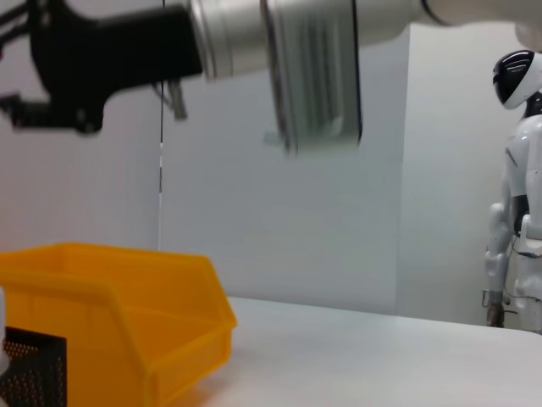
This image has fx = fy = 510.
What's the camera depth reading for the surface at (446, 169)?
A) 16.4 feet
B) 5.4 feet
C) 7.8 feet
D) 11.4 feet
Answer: C
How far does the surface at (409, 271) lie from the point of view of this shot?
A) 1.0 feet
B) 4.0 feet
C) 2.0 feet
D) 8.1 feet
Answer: D
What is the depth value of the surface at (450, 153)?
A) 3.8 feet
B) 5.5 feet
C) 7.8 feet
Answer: C
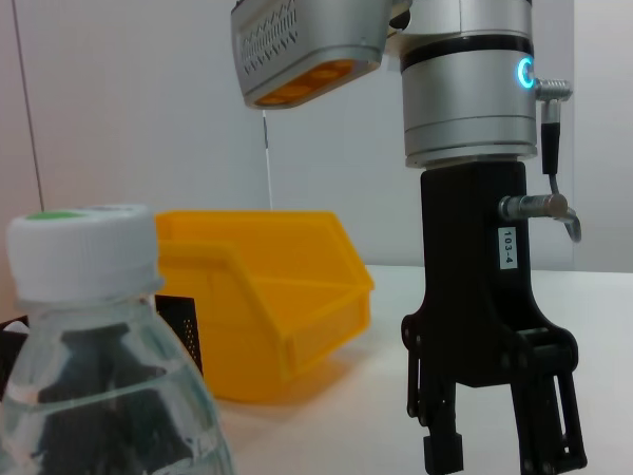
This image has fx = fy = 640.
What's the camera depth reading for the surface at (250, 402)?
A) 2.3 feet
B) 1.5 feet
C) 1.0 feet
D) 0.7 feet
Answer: B
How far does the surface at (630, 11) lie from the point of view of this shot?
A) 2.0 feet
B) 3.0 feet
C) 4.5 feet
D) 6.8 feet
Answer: D
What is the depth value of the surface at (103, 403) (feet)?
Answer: 0.5 feet
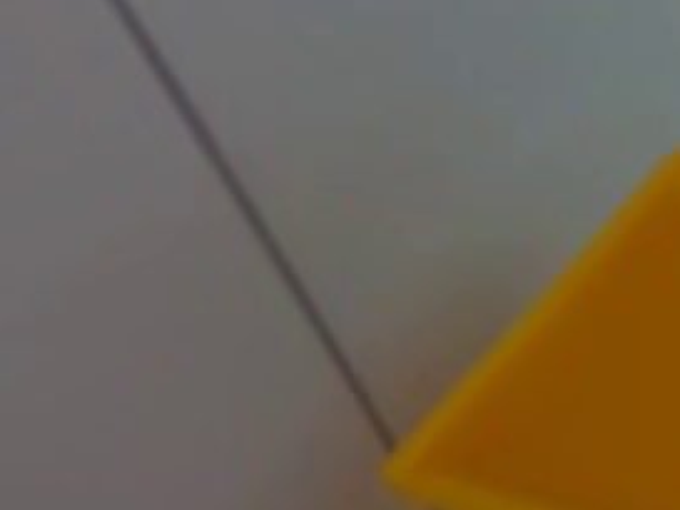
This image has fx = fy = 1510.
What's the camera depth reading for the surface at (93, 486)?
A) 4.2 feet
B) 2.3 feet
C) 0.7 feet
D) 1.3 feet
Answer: D
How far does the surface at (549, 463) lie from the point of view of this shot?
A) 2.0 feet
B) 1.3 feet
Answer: B
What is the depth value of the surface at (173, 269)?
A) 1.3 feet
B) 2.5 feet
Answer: A
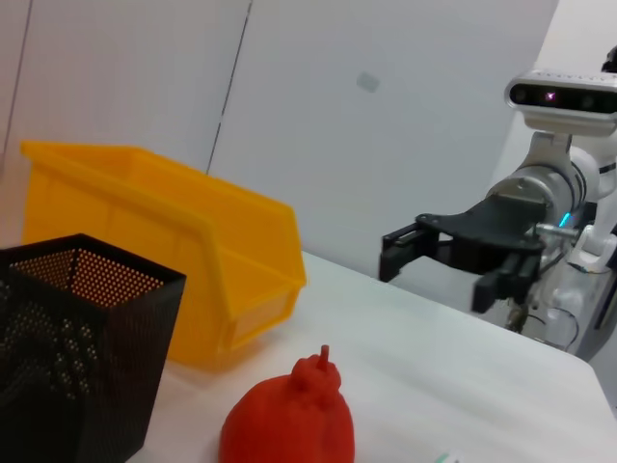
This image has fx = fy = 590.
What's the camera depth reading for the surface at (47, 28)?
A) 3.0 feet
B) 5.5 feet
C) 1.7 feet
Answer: C
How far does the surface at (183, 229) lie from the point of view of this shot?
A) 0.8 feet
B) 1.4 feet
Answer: B
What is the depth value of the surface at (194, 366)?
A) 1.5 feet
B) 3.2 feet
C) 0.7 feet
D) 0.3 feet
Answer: A
